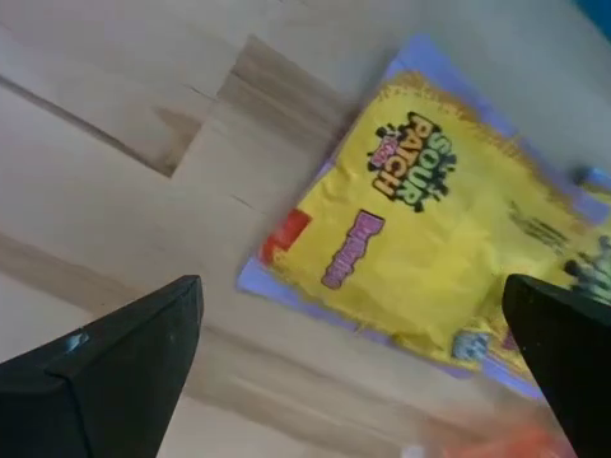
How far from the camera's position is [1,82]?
4.07 inches

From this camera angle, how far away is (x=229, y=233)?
117 millimetres

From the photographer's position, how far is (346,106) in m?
0.11

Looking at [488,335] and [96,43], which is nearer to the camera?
[96,43]

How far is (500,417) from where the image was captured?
0.466 feet

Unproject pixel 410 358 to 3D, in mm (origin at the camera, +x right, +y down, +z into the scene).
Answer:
(34, 42, 133)

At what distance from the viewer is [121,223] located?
0.373 feet

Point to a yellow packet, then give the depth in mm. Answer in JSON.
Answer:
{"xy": [456, 242], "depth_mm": 120}

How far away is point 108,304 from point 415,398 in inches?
3.91

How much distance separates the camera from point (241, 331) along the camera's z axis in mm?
124

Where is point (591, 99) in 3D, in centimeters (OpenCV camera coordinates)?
(8.8, -4.0, 12.1)

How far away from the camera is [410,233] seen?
11.9cm

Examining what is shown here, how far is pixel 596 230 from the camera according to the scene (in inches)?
4.93

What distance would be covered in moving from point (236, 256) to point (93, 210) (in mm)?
39

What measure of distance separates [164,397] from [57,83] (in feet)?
0.26
